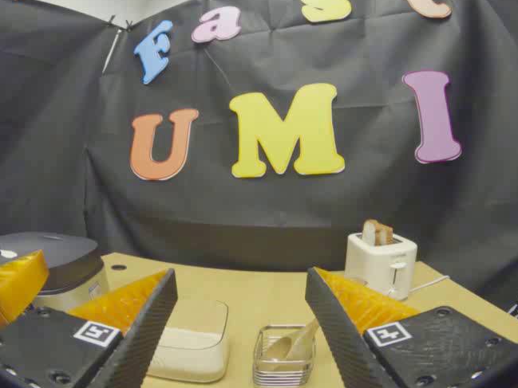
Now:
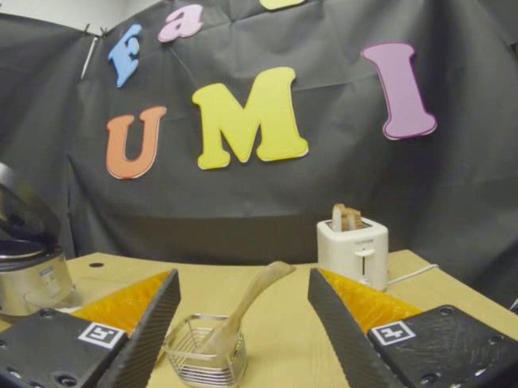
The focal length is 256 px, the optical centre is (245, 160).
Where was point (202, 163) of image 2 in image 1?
[236, 171]
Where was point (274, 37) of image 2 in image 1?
[316, 51]
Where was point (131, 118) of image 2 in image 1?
[159, 118]
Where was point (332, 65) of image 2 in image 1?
[371, 86]
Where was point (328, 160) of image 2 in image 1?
[362, 178]
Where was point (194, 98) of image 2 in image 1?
[231, 105]
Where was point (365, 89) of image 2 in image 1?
[401, 113]
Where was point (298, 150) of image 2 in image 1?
[335, 167]
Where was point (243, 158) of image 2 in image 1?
[280, 170]
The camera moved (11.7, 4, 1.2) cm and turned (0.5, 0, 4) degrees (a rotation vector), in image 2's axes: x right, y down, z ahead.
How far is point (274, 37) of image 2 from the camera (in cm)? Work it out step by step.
Same point in image 1: (316, 51)
Lens distortion: too large to triangulate
Depth ≈ 77.5 cm
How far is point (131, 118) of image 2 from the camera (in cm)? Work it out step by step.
Same point in image 1: (159, 118)
Lens distortion: too large to triangulate
Depth ≈ 98.7 cm
